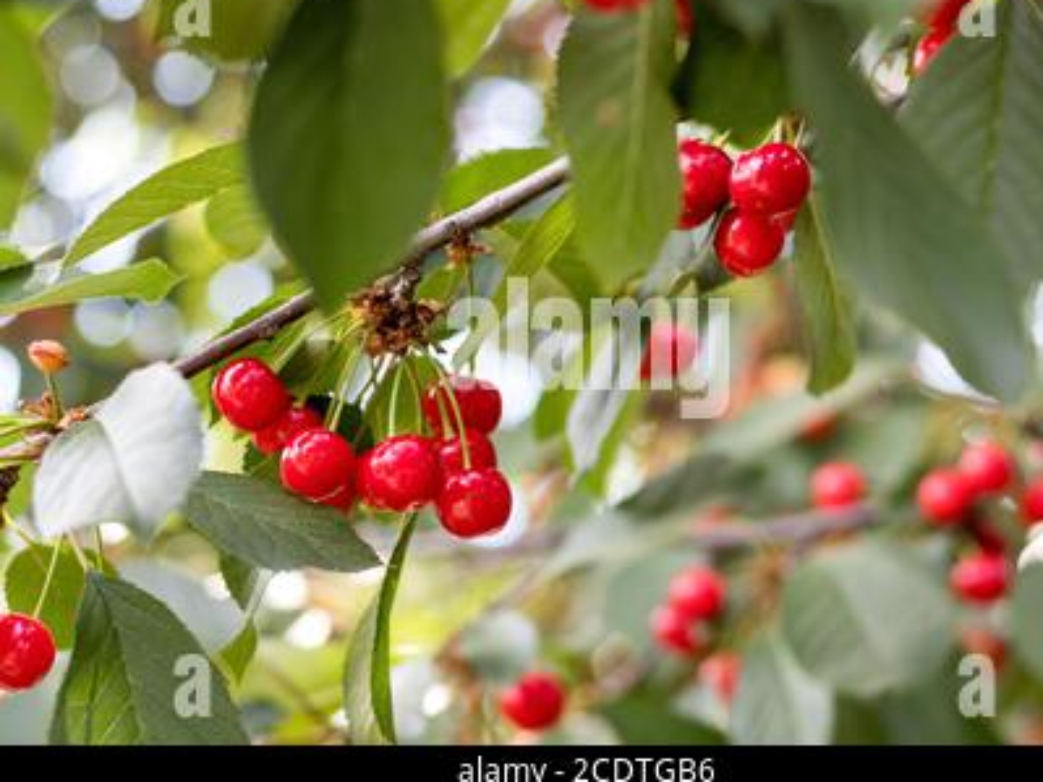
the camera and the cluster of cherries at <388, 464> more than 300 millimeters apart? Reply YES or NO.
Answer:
YES
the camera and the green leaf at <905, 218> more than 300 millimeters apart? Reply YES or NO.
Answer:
YES
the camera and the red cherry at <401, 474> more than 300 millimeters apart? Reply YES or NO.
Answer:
YES
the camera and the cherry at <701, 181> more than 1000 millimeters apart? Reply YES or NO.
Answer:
NO
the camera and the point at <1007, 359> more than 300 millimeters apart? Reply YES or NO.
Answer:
YES
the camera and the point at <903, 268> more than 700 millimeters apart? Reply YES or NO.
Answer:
NO
